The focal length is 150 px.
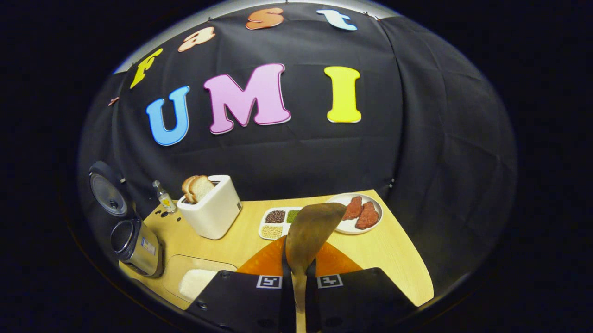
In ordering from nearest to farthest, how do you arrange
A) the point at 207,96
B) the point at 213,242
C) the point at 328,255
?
the point at 328,255, the point at 213,242, the point at 207,96

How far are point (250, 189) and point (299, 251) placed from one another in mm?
641

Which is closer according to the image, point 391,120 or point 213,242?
point 213,242

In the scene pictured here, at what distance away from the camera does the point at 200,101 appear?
1.565 feet

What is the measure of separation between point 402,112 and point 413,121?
0.09 meters

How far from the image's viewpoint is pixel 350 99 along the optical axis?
1.762 feet

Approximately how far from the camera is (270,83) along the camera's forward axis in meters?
0.49

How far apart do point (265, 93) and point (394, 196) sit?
90.4 centimetres

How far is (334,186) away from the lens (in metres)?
0.72

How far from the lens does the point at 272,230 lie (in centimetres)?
42.0

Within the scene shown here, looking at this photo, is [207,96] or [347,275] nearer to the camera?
[347,275]

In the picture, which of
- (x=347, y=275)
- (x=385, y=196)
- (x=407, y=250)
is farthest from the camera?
(x=385, y=196)

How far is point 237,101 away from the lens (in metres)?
0.51

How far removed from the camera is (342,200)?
513 millimetres

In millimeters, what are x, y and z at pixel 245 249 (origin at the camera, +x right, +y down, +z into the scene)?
(-148, 261, 358)

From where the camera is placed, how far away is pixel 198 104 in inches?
18.90

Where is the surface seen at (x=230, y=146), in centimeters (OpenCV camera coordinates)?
(-28.7, -11.7, 58.7)

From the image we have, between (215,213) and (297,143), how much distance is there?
0.44 m

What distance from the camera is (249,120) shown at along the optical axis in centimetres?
54.7

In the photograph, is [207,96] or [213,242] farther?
[207,96]

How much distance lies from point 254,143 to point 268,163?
11.9 centimetres

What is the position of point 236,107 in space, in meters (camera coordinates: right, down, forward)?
(-0.246, -0.290, 0.517)

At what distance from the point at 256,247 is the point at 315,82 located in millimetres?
704
